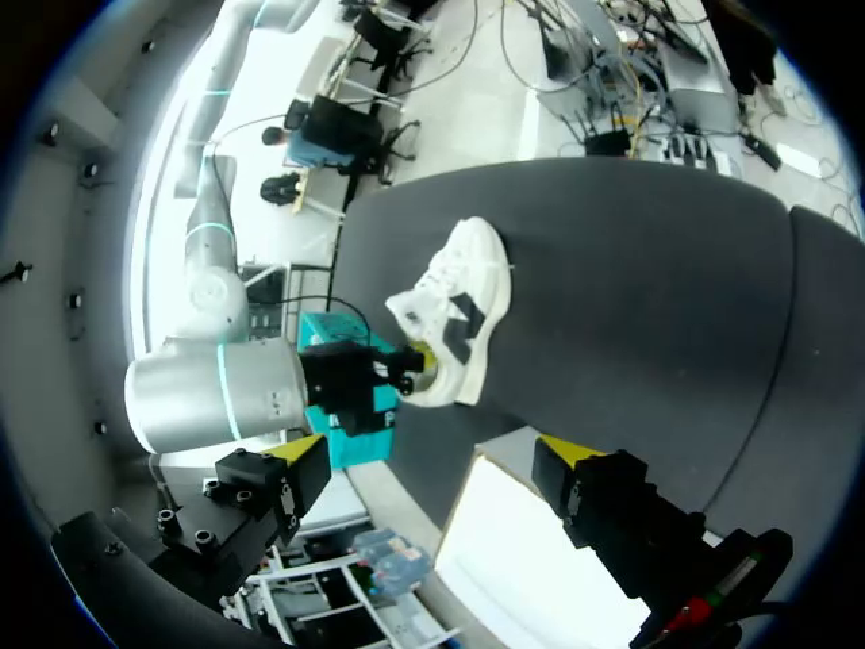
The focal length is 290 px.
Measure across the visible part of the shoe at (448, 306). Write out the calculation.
True span: about 24.3 cm
Edges: (448, 239), (448, 404)
Span in pixels = 404 - 239 = 165 px
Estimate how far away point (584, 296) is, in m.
0.300
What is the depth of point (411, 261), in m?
0.600
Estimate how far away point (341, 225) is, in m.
3.066
